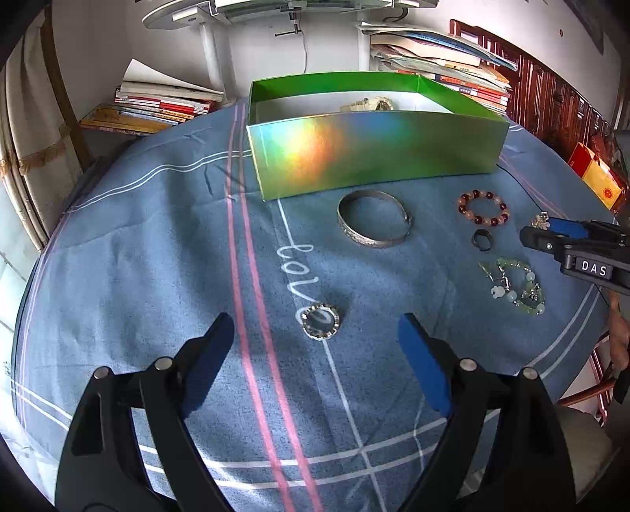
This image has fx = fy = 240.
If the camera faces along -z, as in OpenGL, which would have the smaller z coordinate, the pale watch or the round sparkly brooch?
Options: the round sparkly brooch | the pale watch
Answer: the pale watch
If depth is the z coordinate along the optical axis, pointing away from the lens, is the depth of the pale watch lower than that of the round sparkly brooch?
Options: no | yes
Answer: no
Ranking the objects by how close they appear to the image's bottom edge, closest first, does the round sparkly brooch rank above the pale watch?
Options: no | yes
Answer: yes
